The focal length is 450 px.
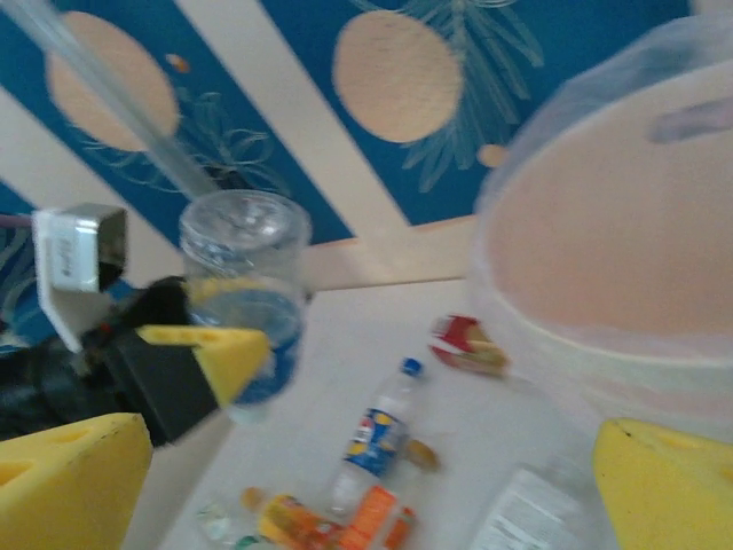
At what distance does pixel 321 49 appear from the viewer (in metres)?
0.573

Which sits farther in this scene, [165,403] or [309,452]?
[309,452]

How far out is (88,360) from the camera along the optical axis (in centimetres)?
23.3

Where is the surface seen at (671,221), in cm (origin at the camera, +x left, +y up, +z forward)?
(-27.8, 4.8, 40.3)

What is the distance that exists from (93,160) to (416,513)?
0.762 metres

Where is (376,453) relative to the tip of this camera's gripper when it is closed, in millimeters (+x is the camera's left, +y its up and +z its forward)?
(-14, -194, 480)

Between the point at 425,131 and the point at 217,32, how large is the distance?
323mm

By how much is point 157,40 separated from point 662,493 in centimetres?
80.8

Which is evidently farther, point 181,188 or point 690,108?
point 181,188

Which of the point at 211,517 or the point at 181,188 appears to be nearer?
the point at 211,517

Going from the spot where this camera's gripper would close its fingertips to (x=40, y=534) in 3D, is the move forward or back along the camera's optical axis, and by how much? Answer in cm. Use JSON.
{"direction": "back", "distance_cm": 2.8}

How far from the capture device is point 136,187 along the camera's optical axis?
2.713ft

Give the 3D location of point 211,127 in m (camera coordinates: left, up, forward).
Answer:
(0.266, 0.256, 0.779)

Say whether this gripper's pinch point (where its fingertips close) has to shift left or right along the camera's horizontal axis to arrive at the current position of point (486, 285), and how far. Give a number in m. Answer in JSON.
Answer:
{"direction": "right", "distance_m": 0.080}

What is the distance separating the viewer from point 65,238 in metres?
0.224

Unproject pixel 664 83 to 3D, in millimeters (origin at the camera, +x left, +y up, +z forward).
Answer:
(-229, 146, 339)

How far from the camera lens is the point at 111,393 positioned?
232mm

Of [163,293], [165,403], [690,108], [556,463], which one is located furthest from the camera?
[556,463]

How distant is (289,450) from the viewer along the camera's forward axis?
0.735m

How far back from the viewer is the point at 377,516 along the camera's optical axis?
19.61 inches

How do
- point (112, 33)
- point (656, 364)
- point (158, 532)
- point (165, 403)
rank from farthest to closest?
point (158, 532) → point (112, 33) → point (165, 403) → point (656, 364)

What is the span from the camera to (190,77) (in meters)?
0.709

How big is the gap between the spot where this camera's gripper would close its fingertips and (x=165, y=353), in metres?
0.168

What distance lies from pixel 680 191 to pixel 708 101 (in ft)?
0.259

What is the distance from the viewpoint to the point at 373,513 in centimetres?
50.2

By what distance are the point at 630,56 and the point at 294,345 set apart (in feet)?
1.102

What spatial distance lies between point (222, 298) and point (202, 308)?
0.016 metres
